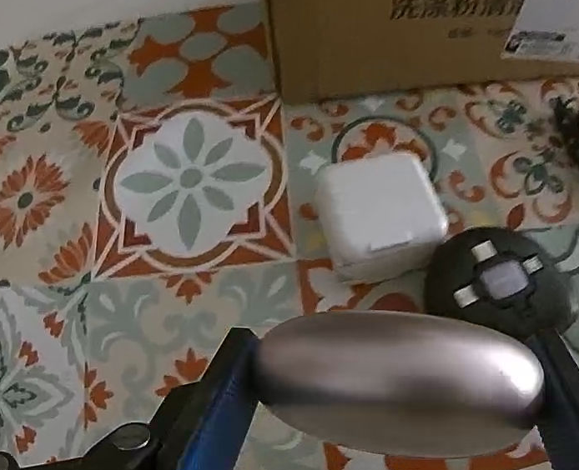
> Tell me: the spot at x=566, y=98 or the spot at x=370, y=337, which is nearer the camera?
The spot at x=370, y=337
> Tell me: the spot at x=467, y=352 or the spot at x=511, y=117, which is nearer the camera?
The spot at x=467, y=352
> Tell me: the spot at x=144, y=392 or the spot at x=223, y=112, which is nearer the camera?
The spot at x=144, y=392
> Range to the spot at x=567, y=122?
23.6 centimetres
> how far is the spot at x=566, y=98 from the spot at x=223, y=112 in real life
19.3 centimetres
